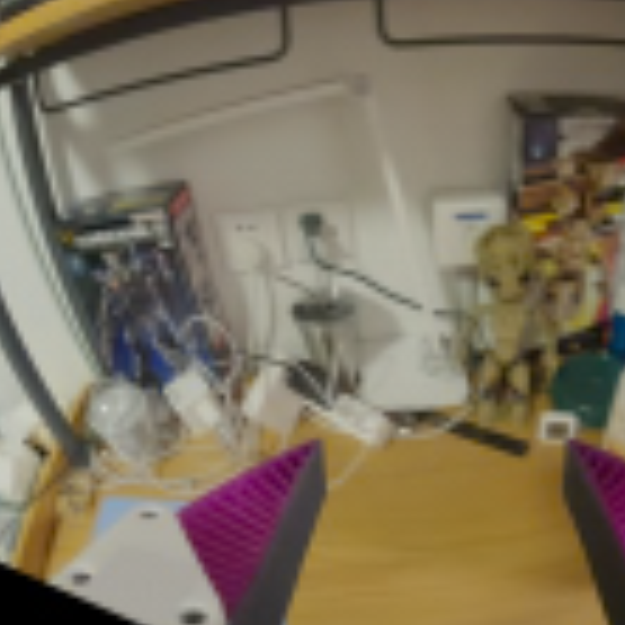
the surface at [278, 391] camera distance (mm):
618
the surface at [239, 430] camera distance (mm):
664
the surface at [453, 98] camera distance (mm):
536
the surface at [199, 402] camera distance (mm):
656
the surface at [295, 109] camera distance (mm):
564
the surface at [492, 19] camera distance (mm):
470
